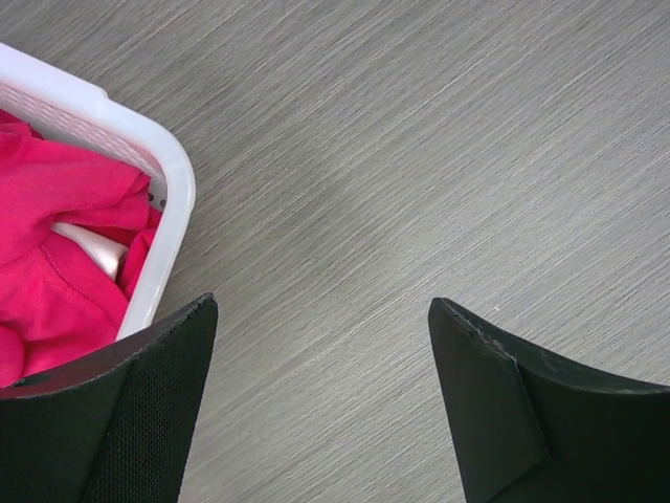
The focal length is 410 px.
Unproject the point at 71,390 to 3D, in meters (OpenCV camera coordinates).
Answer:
(-0.043, 0.022, 0.066)

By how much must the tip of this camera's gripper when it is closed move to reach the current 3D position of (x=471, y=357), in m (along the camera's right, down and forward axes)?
(0.038, 0.009, -0.043)

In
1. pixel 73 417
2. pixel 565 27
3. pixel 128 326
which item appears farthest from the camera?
pixel 565 27

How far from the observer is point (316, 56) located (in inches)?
11.66

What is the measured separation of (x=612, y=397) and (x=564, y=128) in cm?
29.5

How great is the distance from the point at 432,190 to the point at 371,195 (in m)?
0.046

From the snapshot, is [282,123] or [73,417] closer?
[73,417]

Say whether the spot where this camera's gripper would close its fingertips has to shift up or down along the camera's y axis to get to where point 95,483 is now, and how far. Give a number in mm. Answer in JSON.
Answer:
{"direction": "down", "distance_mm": 22}

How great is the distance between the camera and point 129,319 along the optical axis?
208 mm

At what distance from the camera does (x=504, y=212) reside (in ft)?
0.993

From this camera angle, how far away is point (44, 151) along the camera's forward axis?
0.253 meters

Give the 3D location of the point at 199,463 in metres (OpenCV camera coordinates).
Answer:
(-0.109, 0.167, 0.325)

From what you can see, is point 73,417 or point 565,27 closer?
point 73,417

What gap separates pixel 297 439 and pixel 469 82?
0.299 meters

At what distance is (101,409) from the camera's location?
7.2 cm

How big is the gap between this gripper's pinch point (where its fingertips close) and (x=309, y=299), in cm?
16.4

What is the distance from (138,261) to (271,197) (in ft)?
0.332

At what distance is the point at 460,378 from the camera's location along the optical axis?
0.115 m

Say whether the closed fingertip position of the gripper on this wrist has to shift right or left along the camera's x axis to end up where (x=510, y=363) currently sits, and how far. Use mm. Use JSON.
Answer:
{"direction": "right", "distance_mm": 40}

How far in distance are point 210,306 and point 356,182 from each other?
18.6 cm

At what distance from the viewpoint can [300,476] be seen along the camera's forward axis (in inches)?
12.77

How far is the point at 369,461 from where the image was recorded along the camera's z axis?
1.056ft

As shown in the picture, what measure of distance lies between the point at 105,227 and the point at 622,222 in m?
0.365

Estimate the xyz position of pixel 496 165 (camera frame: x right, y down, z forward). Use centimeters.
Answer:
(11.8, -6.5, 30.0)

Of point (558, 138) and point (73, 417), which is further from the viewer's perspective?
point (558, 138)

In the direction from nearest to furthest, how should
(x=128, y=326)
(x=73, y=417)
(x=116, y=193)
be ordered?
(x=73, y=417)
(x=128, y=326)
(x=116, y=193)

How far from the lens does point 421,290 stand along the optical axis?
30.9 cm
